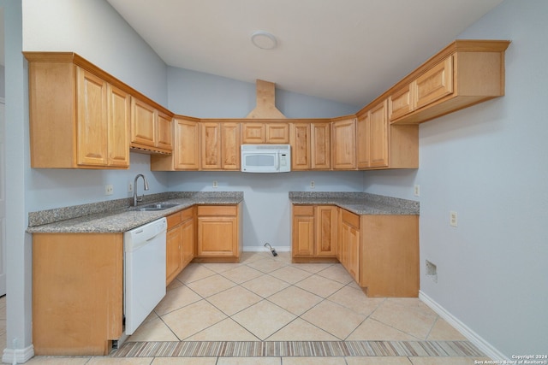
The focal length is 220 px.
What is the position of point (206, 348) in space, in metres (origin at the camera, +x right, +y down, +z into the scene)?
(-0.49, 1.21, 1.58)

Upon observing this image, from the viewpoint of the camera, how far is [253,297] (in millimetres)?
2244

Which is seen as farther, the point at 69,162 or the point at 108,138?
the point at 108,138

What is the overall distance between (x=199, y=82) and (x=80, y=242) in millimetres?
2961

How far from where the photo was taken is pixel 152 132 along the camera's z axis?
102 inches

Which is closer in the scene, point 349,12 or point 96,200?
point 349,12

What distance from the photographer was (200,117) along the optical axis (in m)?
3.59

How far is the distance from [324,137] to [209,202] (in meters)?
1.95

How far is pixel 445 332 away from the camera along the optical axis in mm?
1734

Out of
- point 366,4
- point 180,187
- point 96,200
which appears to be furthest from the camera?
point 180,187

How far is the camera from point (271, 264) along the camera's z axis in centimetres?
312

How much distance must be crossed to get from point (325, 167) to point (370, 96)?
118 cm

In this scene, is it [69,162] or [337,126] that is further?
[337,126]

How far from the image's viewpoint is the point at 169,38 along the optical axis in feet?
9.11

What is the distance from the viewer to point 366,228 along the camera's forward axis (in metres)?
2.25

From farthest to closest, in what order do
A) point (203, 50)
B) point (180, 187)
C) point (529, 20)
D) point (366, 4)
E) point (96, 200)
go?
point (180, 187), point (203, 50), point (96, 200), point (366, 4), point (529, 20)

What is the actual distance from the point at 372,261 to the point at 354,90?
2.26 metres

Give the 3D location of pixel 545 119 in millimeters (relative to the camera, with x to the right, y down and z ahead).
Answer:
(1504, -352, 1200)

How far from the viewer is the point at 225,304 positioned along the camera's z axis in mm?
2123

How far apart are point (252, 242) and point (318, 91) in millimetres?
2676

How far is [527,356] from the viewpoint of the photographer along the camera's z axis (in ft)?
4.21

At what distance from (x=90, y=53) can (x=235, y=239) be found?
2578 millimetres

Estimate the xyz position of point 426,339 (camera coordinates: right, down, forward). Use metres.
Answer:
(1.17, 1.21, 1.66)
